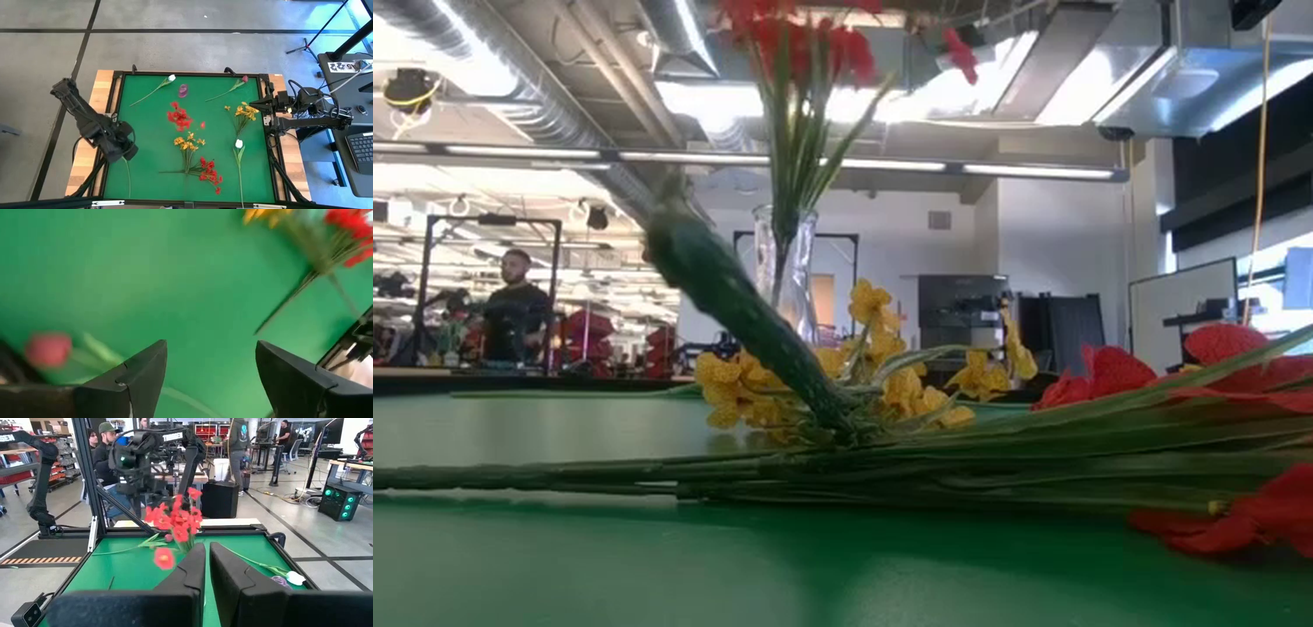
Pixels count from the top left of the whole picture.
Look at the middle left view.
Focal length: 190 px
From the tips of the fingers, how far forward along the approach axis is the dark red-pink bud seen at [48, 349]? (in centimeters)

around 9.3 centimeters

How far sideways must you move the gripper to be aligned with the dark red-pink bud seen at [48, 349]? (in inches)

left by 6.8 inches

